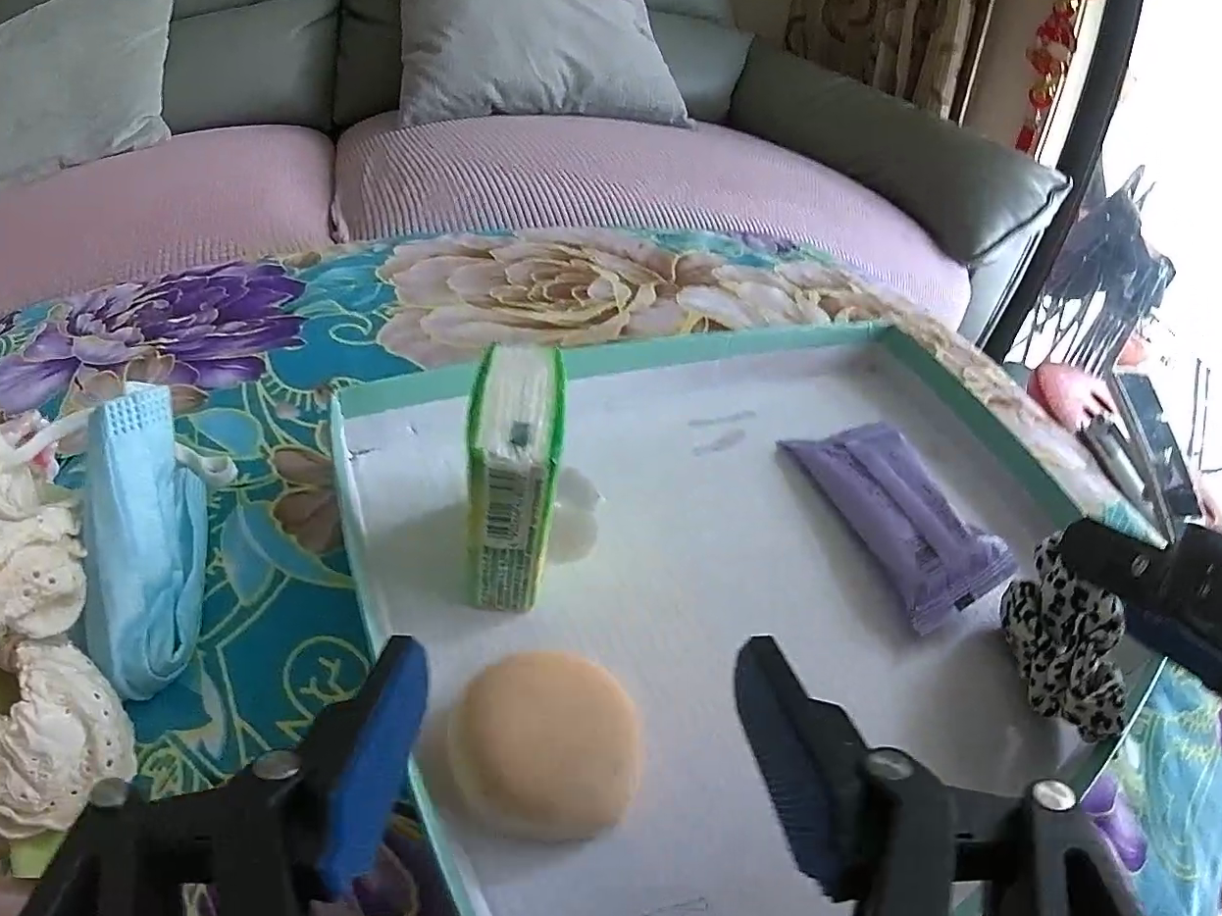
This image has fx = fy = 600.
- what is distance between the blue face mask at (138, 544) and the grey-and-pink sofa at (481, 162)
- 509 mm
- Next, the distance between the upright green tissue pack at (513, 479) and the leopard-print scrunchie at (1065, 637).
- 196 mm
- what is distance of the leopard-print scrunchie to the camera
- 157 mm
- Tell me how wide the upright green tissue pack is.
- 21 mm
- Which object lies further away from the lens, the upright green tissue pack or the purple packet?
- the purple packet
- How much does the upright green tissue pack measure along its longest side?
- 79 mm
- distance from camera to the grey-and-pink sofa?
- 518 mm
